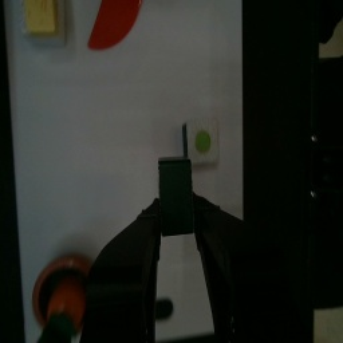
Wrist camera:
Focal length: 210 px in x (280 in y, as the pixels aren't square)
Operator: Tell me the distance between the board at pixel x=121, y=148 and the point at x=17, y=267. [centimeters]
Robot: 15.7 cm
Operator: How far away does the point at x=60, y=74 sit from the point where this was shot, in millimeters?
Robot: 228 mm
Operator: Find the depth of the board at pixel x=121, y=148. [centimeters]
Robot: 24.4 cm
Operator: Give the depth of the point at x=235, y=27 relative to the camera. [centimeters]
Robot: 25.1 cm
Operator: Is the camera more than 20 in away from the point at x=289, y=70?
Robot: nope
